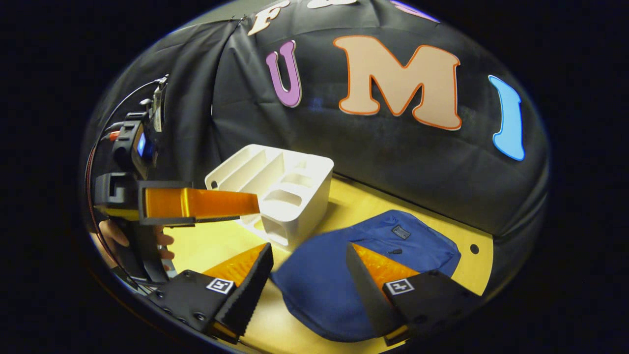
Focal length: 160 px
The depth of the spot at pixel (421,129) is 353 millimetres.
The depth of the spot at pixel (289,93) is 525 millimetres.
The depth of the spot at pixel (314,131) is 608 millimetres.
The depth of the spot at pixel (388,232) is 359 millimetres.
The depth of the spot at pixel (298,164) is 444 millimetres.
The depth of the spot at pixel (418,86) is 274 millimetres.
